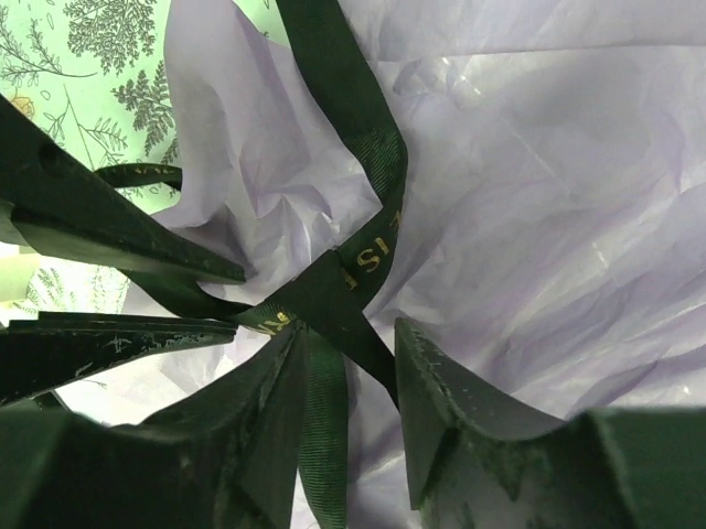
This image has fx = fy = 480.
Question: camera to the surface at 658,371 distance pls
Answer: 0.144 m

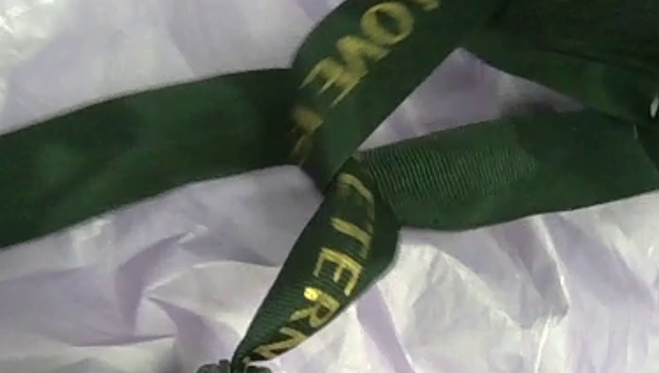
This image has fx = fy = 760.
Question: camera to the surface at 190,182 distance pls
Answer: 0.180 m

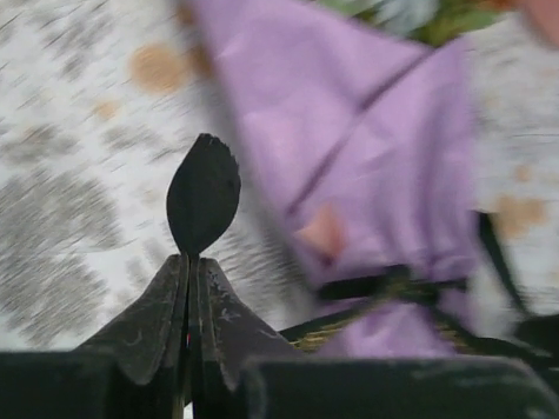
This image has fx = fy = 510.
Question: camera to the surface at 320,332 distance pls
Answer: 0.312 m

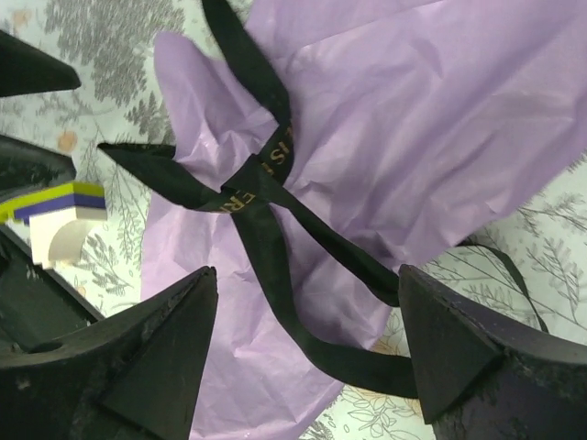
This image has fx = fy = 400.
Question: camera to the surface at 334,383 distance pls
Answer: 0.233 m

